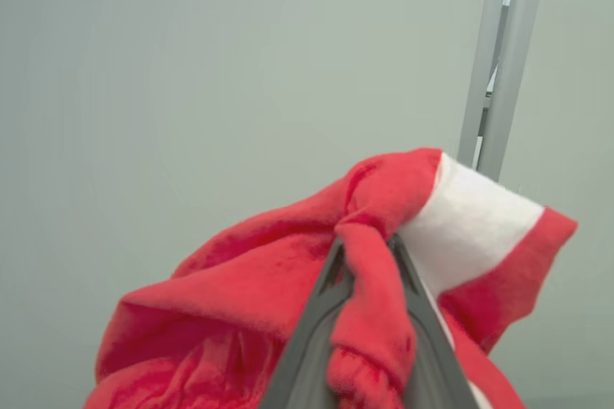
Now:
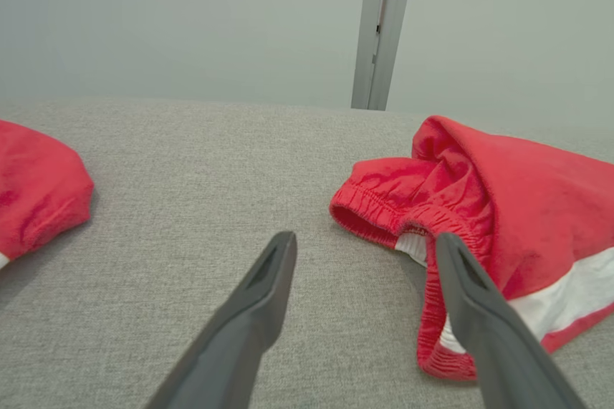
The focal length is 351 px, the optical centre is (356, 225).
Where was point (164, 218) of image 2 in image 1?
out of view
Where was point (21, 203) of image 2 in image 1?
out of view
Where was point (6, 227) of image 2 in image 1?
out of view
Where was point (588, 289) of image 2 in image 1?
out of view
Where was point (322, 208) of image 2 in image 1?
out of view
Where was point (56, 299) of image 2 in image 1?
out of view
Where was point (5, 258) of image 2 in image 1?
out of view
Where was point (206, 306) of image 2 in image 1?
out of view
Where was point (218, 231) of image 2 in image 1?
out of view
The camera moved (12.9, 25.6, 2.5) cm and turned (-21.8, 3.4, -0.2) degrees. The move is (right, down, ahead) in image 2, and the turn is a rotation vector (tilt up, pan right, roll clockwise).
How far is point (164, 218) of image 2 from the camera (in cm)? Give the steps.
Match in image 1: out of view, so can't triangulate
Estimated depth ~ 22.0 cm
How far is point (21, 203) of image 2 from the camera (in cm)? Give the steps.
Match in image 1: out of view, so can't triangulate
Estimated depth ~ 18.0 cm
